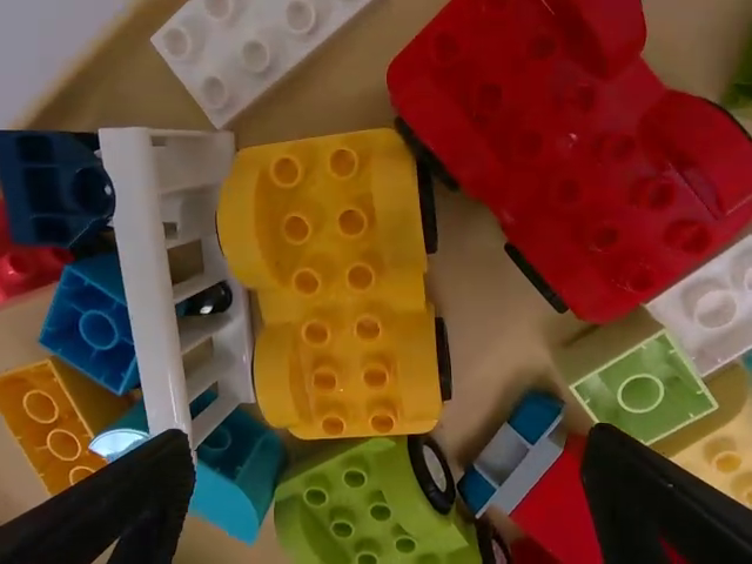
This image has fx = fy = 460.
gripper needs to line up with the orange block at (59, 423). which way should it move sideways, left or right?
Answer: Left.
What horizontal direction, left or right, takes the orange block at (59, 423) to the white block at (259, 47) in this picture?
Answer: Right.
robot gripper, reach the white block at (259, 47): which vertical image direction?
Answer: Up.
